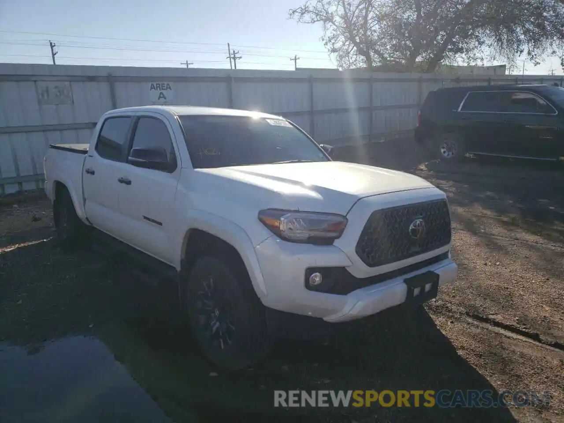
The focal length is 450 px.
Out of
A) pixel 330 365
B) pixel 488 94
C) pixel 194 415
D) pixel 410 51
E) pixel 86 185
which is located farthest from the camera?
pixel 410 51

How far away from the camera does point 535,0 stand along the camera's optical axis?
22031 mm

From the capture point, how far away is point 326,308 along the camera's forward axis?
2723 millimetres

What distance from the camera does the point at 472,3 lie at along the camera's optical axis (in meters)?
21.5

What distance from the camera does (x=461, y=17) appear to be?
21922 mm

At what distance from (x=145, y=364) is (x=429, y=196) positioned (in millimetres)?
2416

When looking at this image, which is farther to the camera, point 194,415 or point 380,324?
point 380,324

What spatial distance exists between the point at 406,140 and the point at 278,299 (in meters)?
16.0

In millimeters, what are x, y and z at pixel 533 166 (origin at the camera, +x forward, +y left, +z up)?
(11180, -6237, 1121)

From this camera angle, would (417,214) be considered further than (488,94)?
No

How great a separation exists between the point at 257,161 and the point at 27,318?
2532mm

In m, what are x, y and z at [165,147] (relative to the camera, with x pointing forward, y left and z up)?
(3.90, 1.01, 0.55)

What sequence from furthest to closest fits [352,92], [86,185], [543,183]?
1. [352,92]
2. [543,183]
3. [86,185]

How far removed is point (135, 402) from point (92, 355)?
79 cm

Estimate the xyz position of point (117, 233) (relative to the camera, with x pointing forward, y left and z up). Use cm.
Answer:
(460, 168, -22)

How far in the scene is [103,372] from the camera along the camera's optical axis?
3244 millimetres

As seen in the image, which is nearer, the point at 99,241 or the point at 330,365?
the point at 330,365

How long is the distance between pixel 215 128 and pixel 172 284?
1812 millimetres

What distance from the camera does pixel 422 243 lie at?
319 cm

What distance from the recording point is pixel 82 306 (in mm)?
4281

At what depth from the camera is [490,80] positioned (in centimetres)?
2144

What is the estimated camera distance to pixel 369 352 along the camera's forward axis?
134 inches

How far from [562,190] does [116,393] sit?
339 inches
